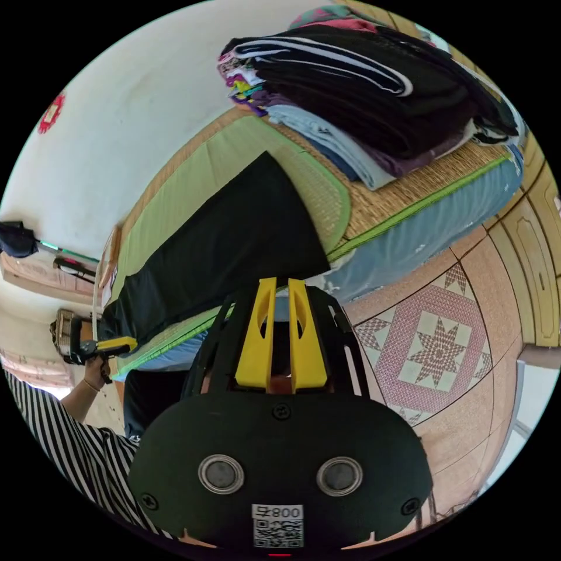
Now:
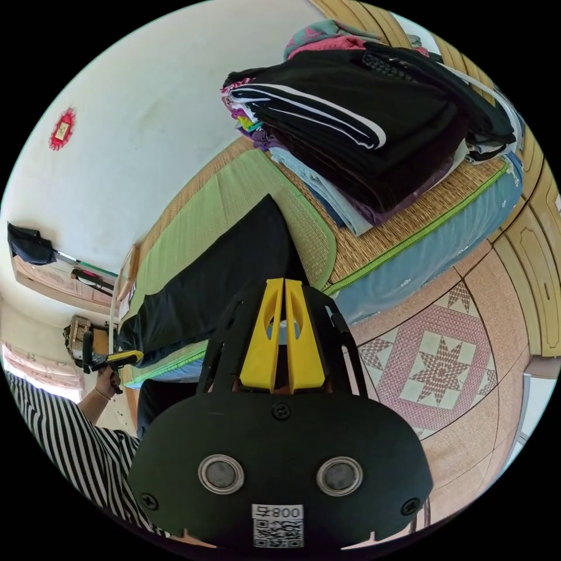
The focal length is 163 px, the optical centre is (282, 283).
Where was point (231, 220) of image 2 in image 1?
[222, 182]
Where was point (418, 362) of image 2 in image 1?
[416, 342]
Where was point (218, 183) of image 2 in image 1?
[207, 150]
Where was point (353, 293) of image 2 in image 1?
[371, 252]
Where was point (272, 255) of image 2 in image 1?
[272, 211]
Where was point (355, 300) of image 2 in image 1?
[371, 261]
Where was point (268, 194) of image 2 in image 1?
[265, 152]
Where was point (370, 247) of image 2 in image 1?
[388, 202]
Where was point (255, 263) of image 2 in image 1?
[251, 223]
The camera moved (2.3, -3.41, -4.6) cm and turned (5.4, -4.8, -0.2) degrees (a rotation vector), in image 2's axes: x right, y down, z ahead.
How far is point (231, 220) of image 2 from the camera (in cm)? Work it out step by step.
Match in image 1: (222, 182)
Lens distortion: too large to triangulate
Estimated depth: about 38.9 cm
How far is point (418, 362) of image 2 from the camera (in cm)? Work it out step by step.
Match in image 1: (416, 342)
Lens distortion: too large to triangulate
Estimated depth: about 45.2 cm
